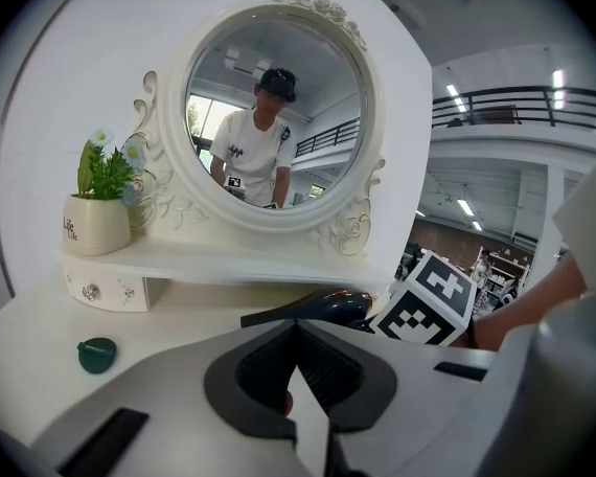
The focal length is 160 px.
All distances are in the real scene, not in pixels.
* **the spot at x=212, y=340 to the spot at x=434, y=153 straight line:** 3.454 metres
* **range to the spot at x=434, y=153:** 2.025 metres
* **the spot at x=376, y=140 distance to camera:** 0.375 metres
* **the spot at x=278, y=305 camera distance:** 0.318 metres
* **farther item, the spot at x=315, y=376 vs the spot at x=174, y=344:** The spot at x=174, y=344
